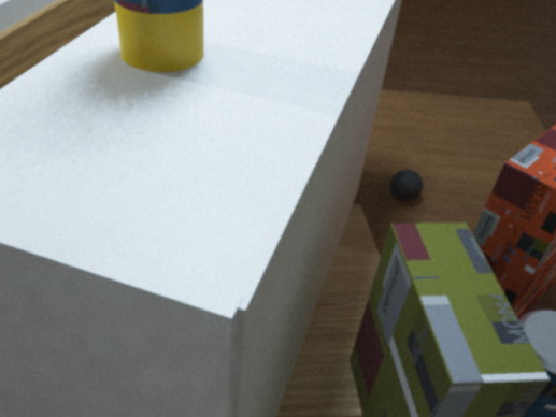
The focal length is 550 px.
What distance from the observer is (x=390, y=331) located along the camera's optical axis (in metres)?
0.428

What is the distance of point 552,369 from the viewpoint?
0.421 meters

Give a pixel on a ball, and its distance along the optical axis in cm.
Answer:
(407, 185), 72.4 cm

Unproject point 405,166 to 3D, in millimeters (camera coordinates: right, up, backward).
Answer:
(188, 62, -816)

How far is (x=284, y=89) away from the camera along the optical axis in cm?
36.8

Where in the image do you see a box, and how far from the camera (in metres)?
(439,364), 0.341 metres

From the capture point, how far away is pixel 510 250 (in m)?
0.486

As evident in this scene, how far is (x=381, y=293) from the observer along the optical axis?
1.479ft

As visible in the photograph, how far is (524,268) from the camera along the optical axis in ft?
1.586

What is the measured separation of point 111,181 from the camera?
281 mm

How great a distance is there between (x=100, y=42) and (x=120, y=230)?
0.206 metres

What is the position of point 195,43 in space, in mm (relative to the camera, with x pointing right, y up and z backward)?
(-57, 113, -375)

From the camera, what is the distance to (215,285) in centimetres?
23.3
